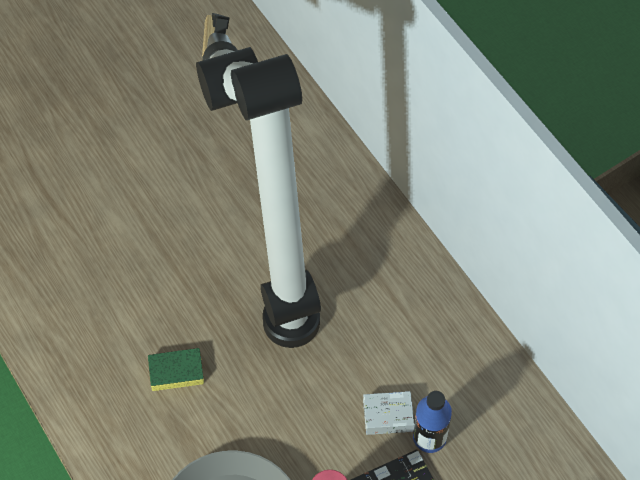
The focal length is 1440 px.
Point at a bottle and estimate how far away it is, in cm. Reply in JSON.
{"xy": [432, 422], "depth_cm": 237.9}
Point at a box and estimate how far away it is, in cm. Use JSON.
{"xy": [388, 413], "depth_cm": 248.3}
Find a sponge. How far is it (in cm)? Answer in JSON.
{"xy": [175, 369], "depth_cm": 253.0}
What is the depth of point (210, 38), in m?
2.36
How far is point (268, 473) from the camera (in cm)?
242.9
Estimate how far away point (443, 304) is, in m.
2.63
